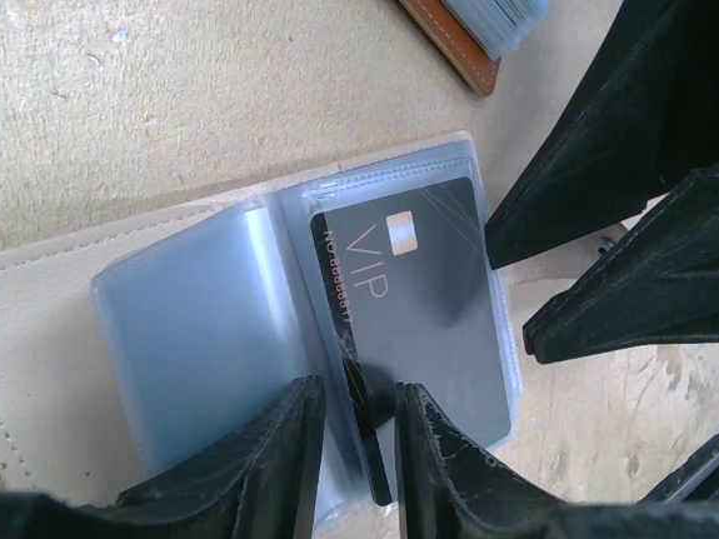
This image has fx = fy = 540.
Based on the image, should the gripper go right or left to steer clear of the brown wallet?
left
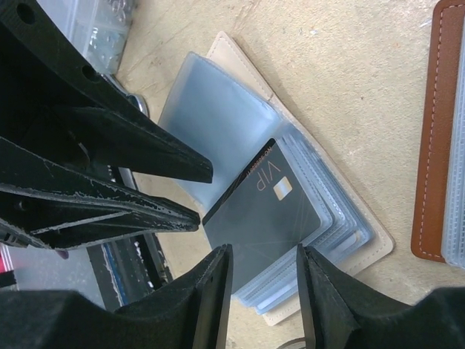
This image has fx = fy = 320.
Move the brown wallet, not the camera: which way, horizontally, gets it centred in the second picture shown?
left
